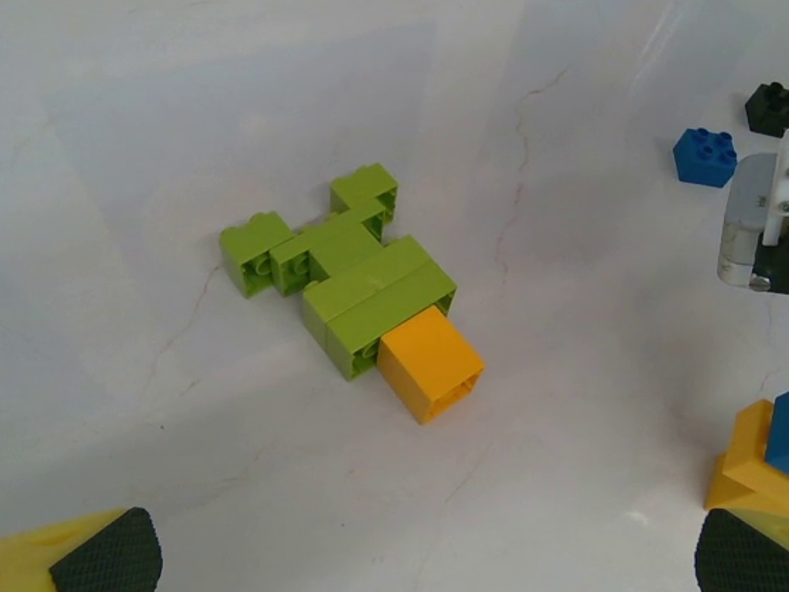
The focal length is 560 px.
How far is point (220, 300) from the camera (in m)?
0.28
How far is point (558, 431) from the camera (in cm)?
27.5
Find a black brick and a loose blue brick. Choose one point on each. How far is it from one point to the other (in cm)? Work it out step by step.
Black brick: at (775, 108), depth ≈ 39.7 cm
Loose blue brick: at (704, 153), depth ≈ 36.7 cm
Gap in the image plane ≈ 7.9 cm
Depth gap = 39.7 − 36.7 = 3.0 cm
Straight-line distance = √(gap in the image plane² + depth gap²) = √(7.9² + 3.0²) = 8.5 cm
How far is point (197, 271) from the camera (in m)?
0.29
